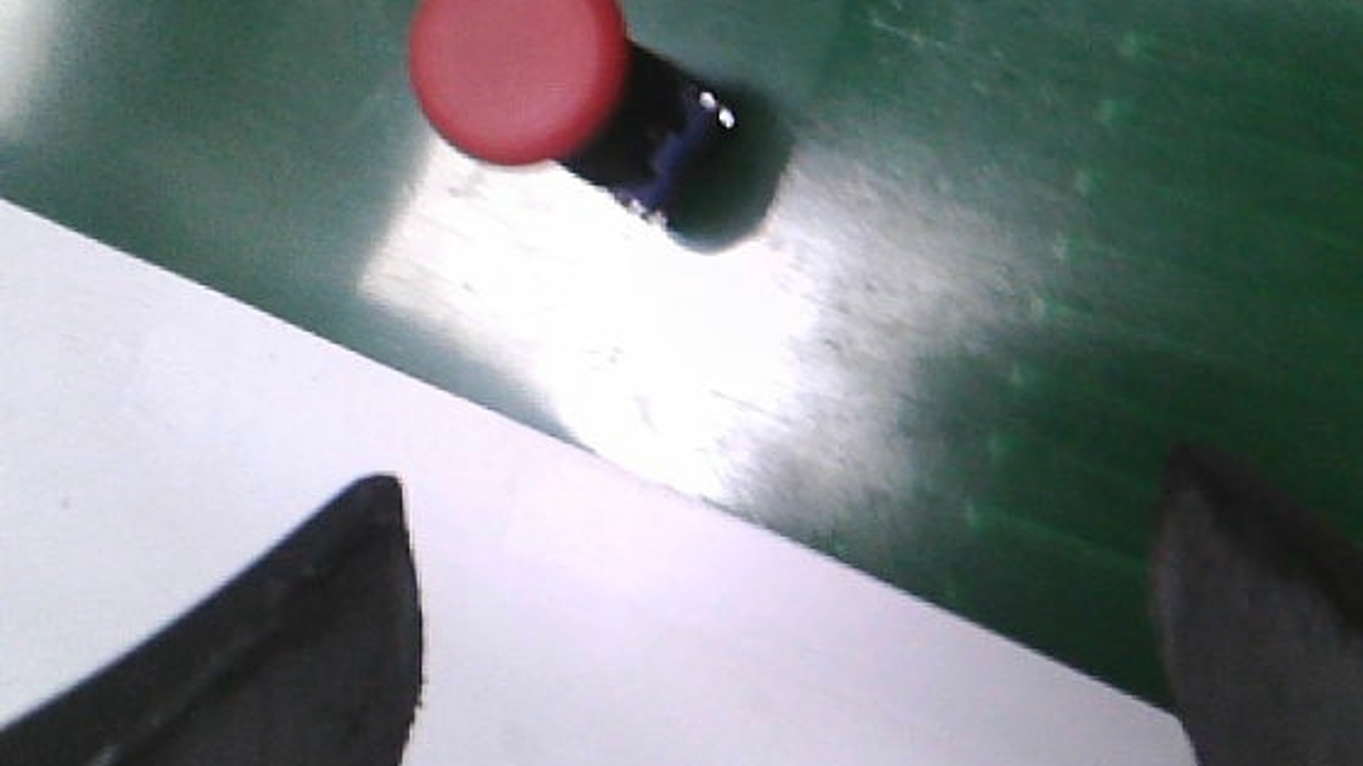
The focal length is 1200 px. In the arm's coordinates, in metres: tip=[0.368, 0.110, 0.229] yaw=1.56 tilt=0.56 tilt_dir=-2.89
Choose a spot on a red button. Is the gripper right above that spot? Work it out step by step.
Red button: at (518, 25)
Going straight down, the gripper lands at: (909, 496)
Error right in the picture ~ -0.050 m
Error up in the picture ~ 0.074 m
Picture right, in the arm's axes = (cos(yaw), sin(yaw)) = (cos(1.56), sin(1.56)) = (0.011, 1.000)
Picture up, in the arm's axes = (-sin(yaw), cos(yaw)) = (-1.000, 0.011)
Move = error right * picture right + error up * picture up = -0.050 * (0.011, 1.000) + 0.074 * (-1.000, 0.011) = (-0.075, -0.049) m
Goal = tip + move = (0.368, 0.110) + (-0.075, -0.049) = (0.293, 0.061) m
Length of the move = sqrt((-0.075)**2 + (-0.049)**2) = 0.090 m
Lined up (within 0.02 m)? 0.090 >= 0.02, so no
